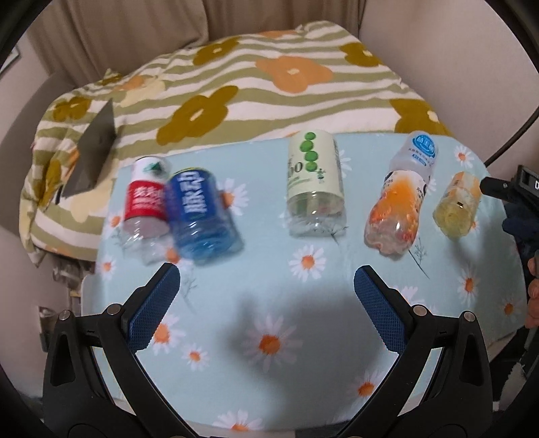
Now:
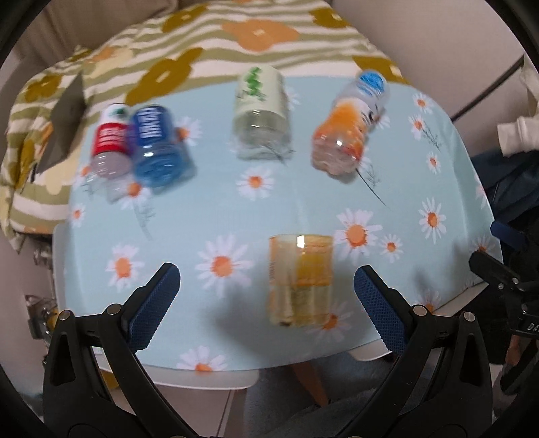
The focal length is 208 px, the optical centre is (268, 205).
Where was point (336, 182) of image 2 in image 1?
[386, 260]
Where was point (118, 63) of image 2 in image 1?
[149, 95]
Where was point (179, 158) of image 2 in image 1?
[226, 236]
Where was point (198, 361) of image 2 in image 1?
[236, 422]
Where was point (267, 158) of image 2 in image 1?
[319, 236]
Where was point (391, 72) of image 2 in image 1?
[429, 118]
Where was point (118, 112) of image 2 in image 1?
[153, 167]
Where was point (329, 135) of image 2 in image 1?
[387, 219]
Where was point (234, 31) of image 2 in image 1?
[268, 70]
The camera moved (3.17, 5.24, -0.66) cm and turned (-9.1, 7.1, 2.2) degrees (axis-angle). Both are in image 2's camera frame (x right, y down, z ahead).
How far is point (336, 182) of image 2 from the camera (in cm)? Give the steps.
Match in image 1: (386, 260)
Lens distortion: too large to triangulate
Depth by eye ≈ 24.3 cm
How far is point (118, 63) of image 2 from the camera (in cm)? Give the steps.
Match in image 1: (149, 95)
Lens distortion: too large to triangulate
Depth by eye ≈ 56.7 cm
